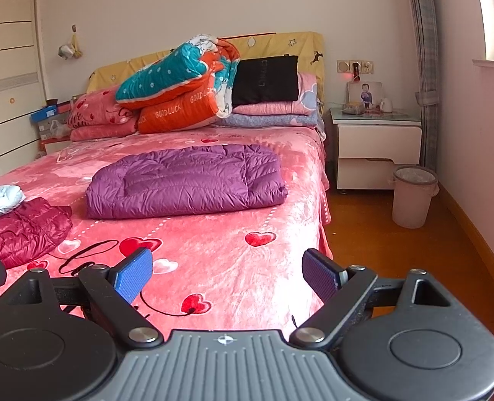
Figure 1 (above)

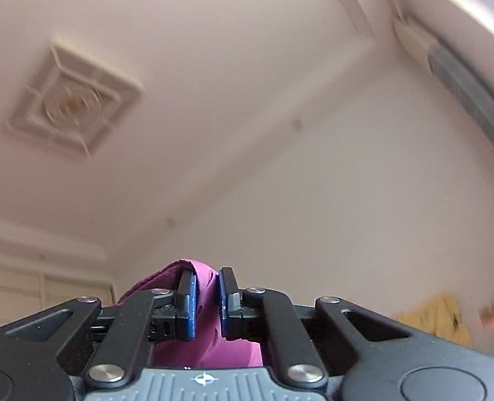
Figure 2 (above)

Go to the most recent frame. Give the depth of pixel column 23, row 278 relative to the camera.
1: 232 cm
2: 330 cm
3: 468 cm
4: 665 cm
1: 232 cm

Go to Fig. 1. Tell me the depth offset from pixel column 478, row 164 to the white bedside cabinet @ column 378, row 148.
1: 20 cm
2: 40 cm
2: 40 cm

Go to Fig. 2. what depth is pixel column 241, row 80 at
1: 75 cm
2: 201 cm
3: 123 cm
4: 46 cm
2: 201 cm

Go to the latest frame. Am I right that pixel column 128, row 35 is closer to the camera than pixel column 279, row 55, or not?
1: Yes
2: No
1: Yes

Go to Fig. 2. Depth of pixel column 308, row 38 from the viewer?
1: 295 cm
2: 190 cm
2: 190 cm

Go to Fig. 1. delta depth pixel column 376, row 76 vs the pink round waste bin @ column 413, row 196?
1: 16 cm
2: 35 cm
2: 35 cm

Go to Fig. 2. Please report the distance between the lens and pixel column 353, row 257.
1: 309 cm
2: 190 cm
2: 190 cm

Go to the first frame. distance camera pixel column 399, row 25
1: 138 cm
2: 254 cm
1: 138 cm

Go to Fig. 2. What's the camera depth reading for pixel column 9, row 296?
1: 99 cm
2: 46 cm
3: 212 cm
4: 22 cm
3: 212 cm

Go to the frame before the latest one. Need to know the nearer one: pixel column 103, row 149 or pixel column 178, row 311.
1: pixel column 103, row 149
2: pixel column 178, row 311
2: pixel column 178, row 311

